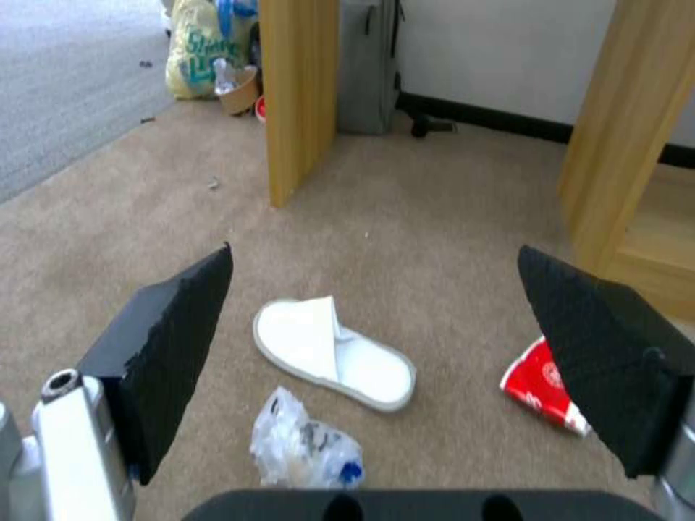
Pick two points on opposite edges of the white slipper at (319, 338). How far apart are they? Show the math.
Physical span ~ 26.7 cm
Edges: (257, 313), (415, 377)
Apparent span = sqrt((415 - 257)**2 + (377 - 313)**2) = 170 px
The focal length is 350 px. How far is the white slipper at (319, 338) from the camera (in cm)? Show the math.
Distance from the camera = focal length * physical span / apparent span = 350 * 26.7 / 170 = 55.0 cm
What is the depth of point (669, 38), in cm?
54.6
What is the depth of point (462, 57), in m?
1.167
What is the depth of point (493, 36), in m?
1.116
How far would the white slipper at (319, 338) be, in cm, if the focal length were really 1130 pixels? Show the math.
Distance from the camera = focal length * physical span / apparent span = 1130 * 26.7 / 170 = 177.5 cm
